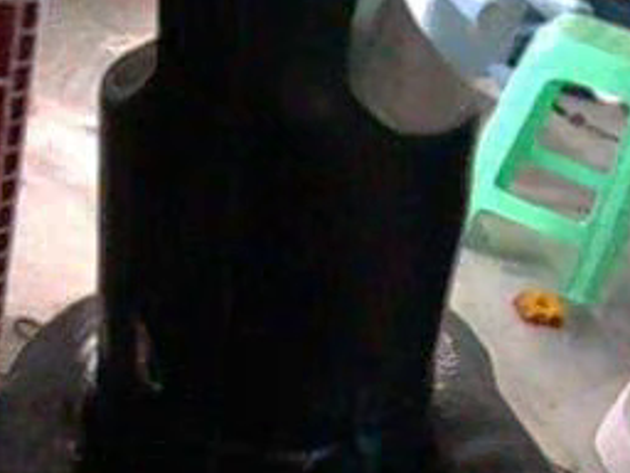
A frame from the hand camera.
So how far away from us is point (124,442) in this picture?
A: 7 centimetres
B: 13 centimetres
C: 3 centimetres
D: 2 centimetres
A

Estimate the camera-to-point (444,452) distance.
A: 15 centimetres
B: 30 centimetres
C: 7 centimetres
C

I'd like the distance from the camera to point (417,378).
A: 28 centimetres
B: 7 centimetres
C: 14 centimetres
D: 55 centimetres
B

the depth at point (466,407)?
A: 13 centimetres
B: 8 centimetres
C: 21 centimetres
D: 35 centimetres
B

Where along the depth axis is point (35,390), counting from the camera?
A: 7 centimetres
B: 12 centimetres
A

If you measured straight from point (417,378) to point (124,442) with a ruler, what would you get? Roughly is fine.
2 centimetres

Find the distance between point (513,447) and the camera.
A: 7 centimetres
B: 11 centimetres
A

